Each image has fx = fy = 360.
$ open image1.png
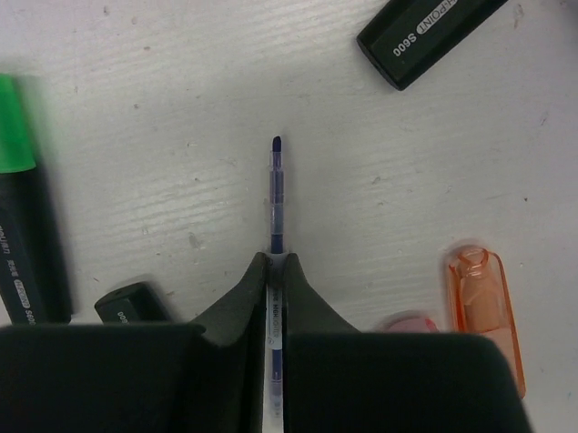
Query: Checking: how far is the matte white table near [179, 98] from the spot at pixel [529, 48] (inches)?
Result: 4.9
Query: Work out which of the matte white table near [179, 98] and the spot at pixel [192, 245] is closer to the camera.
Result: matte white table near [179, 98]
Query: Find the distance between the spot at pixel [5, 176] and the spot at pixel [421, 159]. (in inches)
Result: 6.0
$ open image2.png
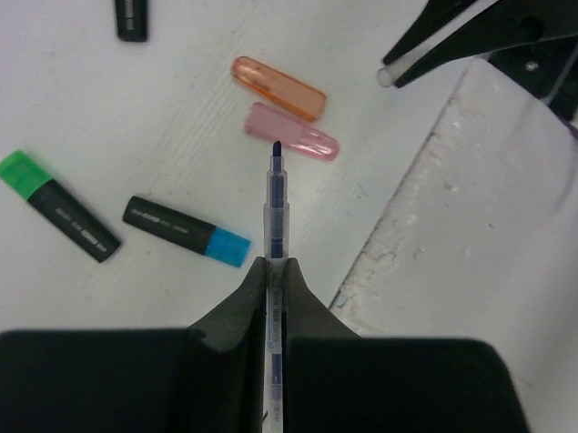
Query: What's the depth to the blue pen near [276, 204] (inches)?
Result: 5.2
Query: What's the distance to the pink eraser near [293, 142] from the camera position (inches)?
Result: 11.9
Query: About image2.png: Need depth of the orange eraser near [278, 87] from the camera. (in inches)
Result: 11.7
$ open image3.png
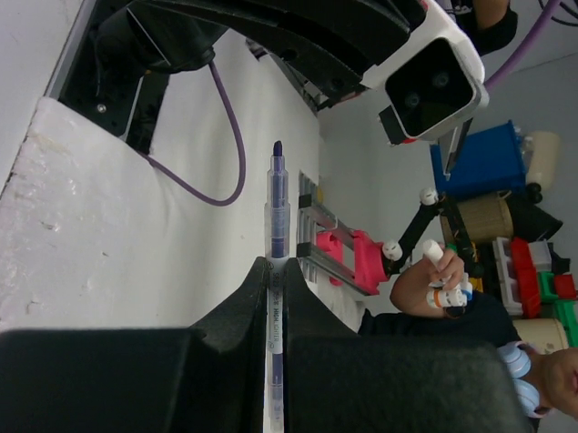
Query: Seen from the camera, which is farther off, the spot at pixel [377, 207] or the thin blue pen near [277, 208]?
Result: spot at pixel [377, 207]
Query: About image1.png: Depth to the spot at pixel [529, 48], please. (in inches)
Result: 4.8
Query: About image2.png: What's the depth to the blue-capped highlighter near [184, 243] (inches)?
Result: 11.5
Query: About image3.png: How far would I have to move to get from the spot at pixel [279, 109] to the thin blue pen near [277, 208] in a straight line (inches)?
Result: 27.4
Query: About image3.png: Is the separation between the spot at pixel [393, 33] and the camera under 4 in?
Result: nope
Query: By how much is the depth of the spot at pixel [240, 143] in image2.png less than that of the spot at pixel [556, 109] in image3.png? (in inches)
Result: 87.3
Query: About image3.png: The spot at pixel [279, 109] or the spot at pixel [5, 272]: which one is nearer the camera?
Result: spot at pixel [5, 272]
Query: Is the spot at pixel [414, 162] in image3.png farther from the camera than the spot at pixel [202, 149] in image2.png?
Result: yep
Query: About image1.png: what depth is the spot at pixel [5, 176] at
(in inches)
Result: 4.9
